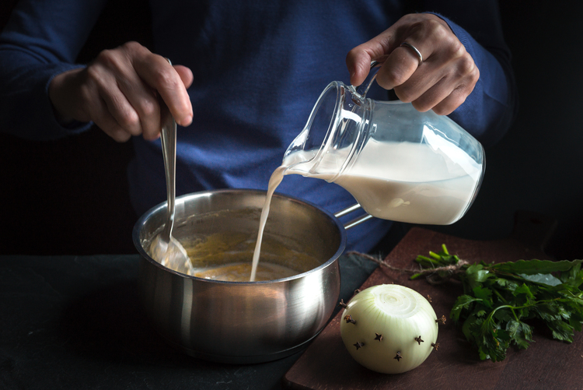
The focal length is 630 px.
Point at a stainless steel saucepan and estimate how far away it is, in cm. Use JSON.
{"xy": [243, 302], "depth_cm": 44.5}
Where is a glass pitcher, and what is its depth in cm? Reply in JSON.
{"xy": [389, 156], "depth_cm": 50.2}
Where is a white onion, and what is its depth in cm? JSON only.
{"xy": [392, 326], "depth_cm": 45.9}
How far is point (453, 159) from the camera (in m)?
0.50
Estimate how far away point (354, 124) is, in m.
0.50
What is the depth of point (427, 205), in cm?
51.3
